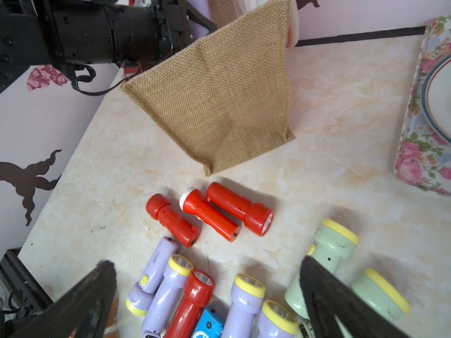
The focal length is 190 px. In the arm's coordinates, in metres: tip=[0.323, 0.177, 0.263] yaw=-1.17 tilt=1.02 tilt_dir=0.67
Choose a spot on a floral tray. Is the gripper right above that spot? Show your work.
Floral tray: pixel (418, 140)
Spot straight below the gripper: (271, 272)
Error right in the image ≈ 0.240 m
Error up in the image ≈ 0.166 m
Image right, in the arm's axes = (cos(yaw), sin(yaw)) = (cos(-1.17), sin(-1.17)) = (0.390, -0.921)
Image up, in the arm's axes = (-sin(yaw), cos(yaw)) = (0.921, 0.390)
Move = error right × image right + error up × image up = 0.240 × (0.390, -0.921) + 0.166 × (0.921, 0.390) = (0.246, -0.156) m
Target = tip + move = (0.323, 0.177) + (0.246, -0.156) = (0.569, 0.021) m
Distance to move = √(0.246² + (-0.156)²) = 0.291 m
Lined up (within 0.02 m)? 0.291 ≥ 0.02, so no
